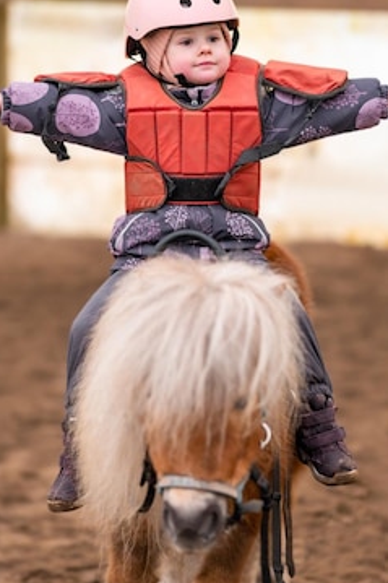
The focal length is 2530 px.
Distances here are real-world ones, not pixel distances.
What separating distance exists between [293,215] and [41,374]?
5.93 metres

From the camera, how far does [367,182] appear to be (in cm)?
1801

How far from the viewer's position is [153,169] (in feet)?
20.0

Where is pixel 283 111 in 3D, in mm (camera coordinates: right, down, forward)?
(219, -443, 6229)

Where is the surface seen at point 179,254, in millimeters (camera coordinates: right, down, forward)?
(-34, -87, 5885)

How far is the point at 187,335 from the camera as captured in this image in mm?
5222

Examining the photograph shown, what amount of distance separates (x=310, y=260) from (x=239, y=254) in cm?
1098

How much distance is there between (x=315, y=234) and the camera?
60.6 ft

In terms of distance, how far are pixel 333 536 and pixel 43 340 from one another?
4977mm

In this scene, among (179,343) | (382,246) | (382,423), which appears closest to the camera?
(179,343)

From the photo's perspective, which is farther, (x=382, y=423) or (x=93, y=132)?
(x=382, y=423)

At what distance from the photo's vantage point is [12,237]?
18622 millimetres

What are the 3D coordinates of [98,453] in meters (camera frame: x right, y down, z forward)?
(-0.22, 0.36, 5.69)

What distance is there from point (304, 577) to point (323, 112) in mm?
2601

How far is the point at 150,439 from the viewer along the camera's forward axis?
212 inches

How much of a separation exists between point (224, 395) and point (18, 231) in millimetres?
14332

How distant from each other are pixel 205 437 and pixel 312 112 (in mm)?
1292

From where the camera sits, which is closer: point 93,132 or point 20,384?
point 93,132

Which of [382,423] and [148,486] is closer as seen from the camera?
[148,486]

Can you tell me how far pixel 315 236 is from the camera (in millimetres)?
18442

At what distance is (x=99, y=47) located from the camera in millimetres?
18858

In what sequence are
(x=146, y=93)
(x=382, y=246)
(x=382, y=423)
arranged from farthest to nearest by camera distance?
(x=382, y=246) → (x=382, y=423) → (x=146, y=93)

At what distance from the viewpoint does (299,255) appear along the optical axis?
1728cm
